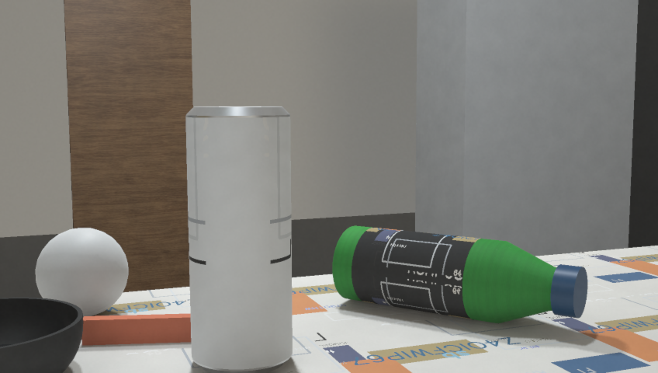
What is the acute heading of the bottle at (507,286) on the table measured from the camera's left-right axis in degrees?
33
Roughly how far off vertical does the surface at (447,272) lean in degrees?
18
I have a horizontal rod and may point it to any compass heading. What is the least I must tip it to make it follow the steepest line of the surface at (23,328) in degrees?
68
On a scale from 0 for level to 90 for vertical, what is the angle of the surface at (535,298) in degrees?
77
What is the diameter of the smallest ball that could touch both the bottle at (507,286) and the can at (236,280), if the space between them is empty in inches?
3.5
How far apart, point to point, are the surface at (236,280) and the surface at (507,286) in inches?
6.6
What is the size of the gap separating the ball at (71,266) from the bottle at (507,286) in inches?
5.2
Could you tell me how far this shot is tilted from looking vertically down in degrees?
84
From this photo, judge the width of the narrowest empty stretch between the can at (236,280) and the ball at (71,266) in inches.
3.4
